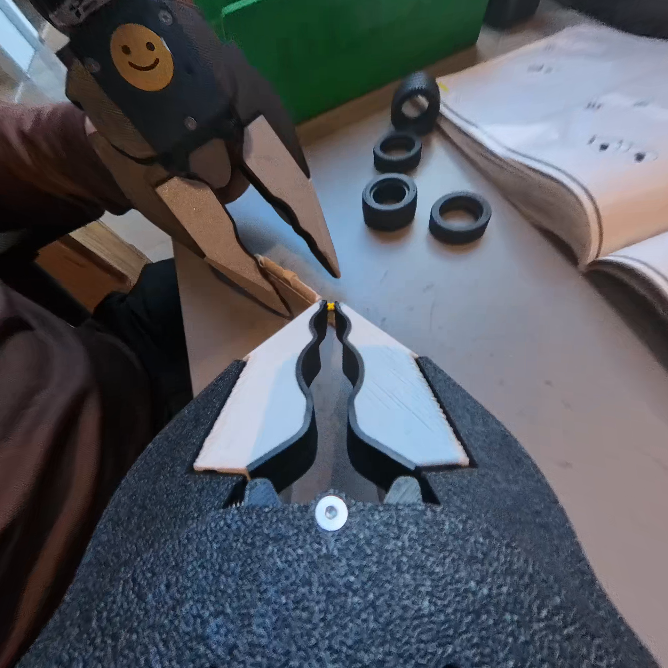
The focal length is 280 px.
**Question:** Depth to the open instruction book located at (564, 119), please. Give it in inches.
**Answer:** 8.3 in

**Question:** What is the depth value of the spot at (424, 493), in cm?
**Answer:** 6.0 cm

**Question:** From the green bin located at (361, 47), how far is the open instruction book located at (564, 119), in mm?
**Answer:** 204 mm

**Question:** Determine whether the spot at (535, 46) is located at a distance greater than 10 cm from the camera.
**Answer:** yep

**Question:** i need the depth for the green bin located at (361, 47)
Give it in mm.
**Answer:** 280 mm

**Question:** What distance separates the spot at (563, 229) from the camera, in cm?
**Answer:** 18.7 cm

